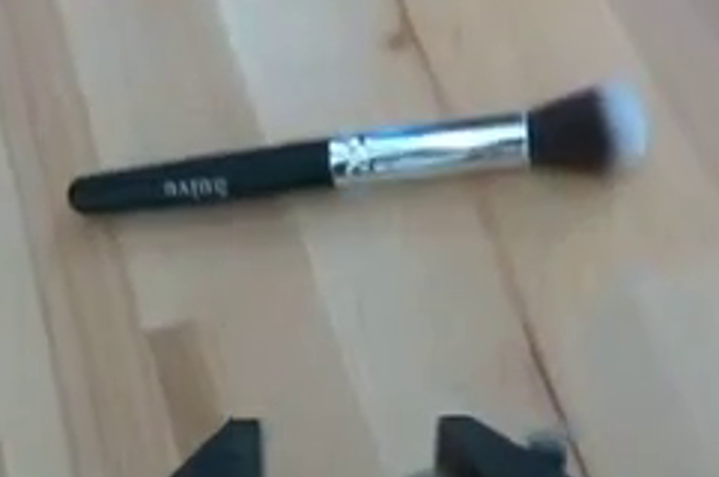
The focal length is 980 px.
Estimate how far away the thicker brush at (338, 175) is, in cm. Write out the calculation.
Real size ≈ 12.3 cm
Endpoints: (134, 211), (646, 122)
Size in the image = √((646 − 134)² + (211 − 122)²) = 520 px
Distance from the camera = focal length × real size / size in the image = 980 × 12.3 / 520 = 23.2 cm
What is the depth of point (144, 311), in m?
0.243
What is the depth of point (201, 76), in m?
0.262
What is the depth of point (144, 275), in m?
0.247
